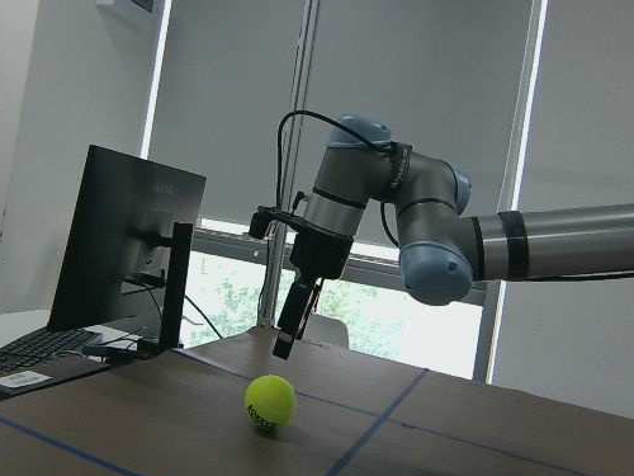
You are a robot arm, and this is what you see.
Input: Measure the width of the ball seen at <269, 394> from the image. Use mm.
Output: From the image, the width of the ball seen at <269, 394> is estimated at 66 mm.
